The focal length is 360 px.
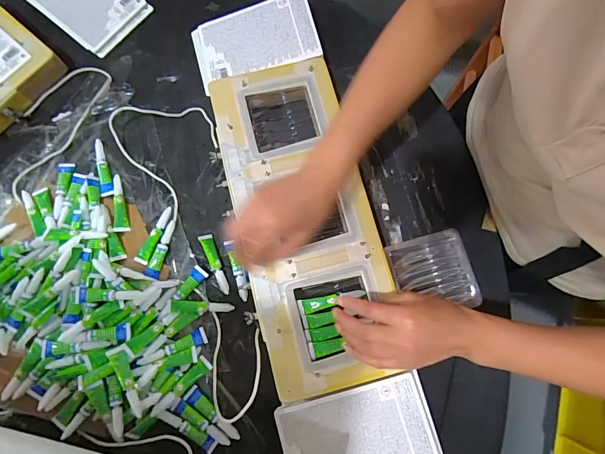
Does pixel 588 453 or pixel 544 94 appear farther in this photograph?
pixel 588 453

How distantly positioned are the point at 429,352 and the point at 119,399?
0.36m

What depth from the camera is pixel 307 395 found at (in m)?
0.41

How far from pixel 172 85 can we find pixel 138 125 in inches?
3.29

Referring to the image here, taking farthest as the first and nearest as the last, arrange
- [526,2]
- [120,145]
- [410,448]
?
[120,145] → [410,448] → [526,2]

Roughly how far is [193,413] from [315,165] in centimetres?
32.9

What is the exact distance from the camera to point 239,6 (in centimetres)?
55.2

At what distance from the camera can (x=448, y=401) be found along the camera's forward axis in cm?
44.6

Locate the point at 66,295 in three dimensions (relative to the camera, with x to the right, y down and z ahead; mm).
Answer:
(-290, 84, 444)

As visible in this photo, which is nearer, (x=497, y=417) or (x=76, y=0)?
(x=497, y=417)

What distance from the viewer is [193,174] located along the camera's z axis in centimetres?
51.6

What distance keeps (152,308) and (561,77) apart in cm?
46.9

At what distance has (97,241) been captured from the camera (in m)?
0.46

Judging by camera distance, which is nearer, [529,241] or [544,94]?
[544,94]

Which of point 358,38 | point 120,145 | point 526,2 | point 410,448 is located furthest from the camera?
point 358,38

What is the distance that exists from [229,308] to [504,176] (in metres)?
0.37

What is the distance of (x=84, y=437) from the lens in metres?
0.43

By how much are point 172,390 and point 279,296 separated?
0.557 ft

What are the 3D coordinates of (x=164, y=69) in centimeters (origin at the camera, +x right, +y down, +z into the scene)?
(-20.8, -23.9, 54.7)

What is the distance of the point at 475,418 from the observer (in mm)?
439

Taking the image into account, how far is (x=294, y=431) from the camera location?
423mm

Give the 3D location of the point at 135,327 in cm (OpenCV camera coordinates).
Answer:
(-20.7, 12.4, 44.7)

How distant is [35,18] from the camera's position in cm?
55.7
